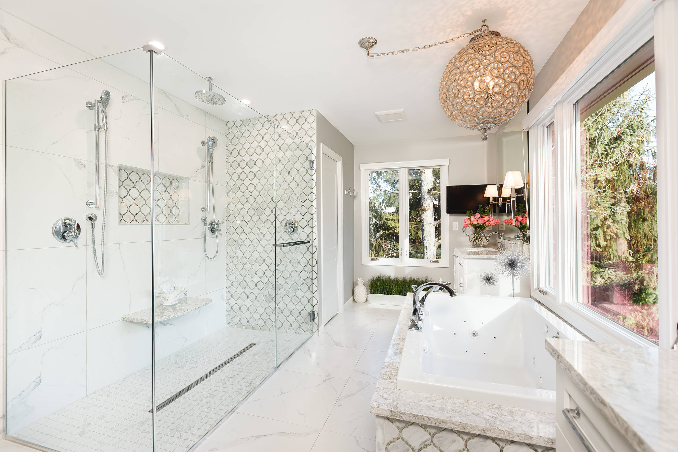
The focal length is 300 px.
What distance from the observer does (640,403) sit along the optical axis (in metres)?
0.45

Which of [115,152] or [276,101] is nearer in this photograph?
[115,152]

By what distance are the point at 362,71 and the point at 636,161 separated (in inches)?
73.0

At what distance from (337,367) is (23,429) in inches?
75.5

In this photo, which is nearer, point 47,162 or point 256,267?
point 47,162

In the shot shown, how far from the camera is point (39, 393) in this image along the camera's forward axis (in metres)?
1.66

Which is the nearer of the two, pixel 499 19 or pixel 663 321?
pixel 663 321

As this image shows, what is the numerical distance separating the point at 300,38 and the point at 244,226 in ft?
4.48

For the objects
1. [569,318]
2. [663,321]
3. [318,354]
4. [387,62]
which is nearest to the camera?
[663,321]

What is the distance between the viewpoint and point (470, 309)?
2436mm

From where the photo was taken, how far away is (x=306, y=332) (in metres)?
3.10

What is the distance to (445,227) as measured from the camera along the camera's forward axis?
4383mm

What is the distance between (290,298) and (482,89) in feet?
7.56

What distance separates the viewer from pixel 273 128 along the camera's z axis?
8.87 ft

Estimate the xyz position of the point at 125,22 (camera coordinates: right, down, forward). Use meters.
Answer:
(-1.30, -1.24, 1.83)

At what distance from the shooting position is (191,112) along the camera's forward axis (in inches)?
68.7

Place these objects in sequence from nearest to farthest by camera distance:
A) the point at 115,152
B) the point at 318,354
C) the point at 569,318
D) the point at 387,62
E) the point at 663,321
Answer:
the point at 663,321, the point at 115,152, the point at 569,318, the point at 387,62, the point at 318,354

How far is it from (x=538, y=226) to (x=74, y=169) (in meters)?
3.21

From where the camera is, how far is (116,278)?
1.58m

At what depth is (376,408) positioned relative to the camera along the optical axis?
1106mm

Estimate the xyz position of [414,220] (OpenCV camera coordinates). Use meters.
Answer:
(1.15, -0.09, 4.55)

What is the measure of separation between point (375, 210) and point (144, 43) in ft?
11.3

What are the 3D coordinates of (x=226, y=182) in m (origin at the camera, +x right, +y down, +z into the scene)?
(-0.76, -0.29, 2.04)
